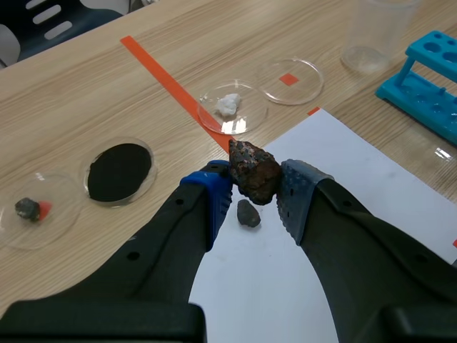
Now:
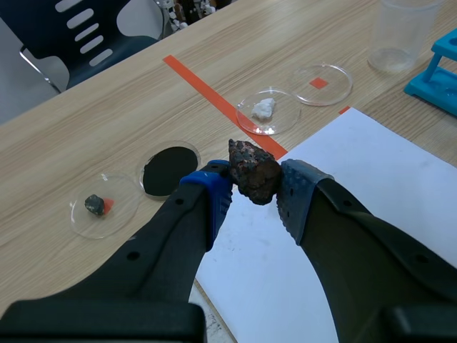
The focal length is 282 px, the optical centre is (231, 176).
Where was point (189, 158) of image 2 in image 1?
[143, 157]
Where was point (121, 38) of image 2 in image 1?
[83, 10]
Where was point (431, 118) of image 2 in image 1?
[400, 125]
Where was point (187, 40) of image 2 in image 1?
[151, 19]
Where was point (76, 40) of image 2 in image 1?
[27, 7]
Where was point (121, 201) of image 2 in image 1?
[60, 205]
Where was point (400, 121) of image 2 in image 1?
[369, 126]
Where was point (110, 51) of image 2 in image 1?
[69, 24]
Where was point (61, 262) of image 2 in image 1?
out of view
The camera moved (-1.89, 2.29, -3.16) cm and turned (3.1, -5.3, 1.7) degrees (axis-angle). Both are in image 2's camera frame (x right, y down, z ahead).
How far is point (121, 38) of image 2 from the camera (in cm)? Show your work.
Match in image 1: (83, 10)
Lens distortion: small
Corrected for the turn = (83, 10) rotated by (-3.1, 5.3, -1.7) degrees = (114, 40)
Disparity in x = 114 - 121 = -7 px, too small to triangulate
Estimated depth ≈ 113.2 cm
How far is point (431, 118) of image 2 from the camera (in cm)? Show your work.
Match in image 1: (400, 125)
Lens distortion: small
Corrected for the turn = (400, 125) rotated by (-3.1, 5.3, -1.7) degrees = (434, 132)
Disparity in y = 132 - 118 = 14 px
Pixels from centre = 132 - 176 = -44 px
Depth = (focal length · move down - pixels from centre · move ahead) / disparity = (282 · 2.29 - (-44) · (-3.16)) / 14 = (645.78 - 139.04) / 14 = 506.74 / 14 = 36.2 cm
